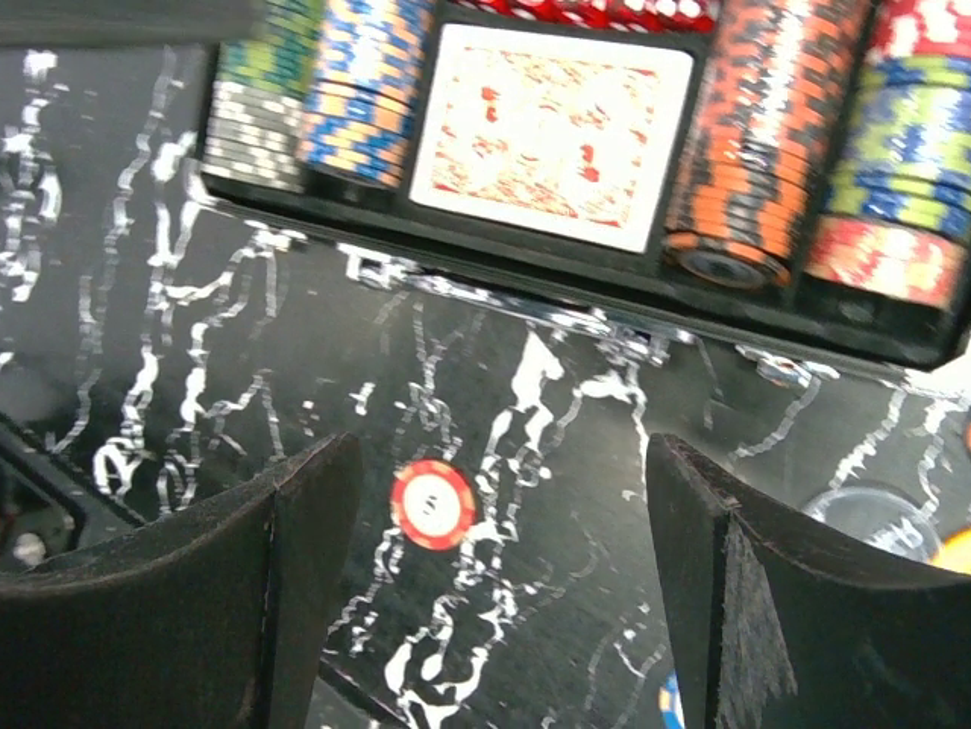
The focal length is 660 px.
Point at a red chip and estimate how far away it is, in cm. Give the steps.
Pixel: (431, 497)
Endpoints: (433, 460), (433, 549)
Size in the image = 549 - 460 = 89 px
True size ≈ 3.9 cm
Depth = focal length * true size / size in the image = 660 * 3.9 / 89 = 28.9 cm
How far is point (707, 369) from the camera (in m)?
0.244
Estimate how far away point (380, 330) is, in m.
0.292
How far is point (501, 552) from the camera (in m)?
0.281
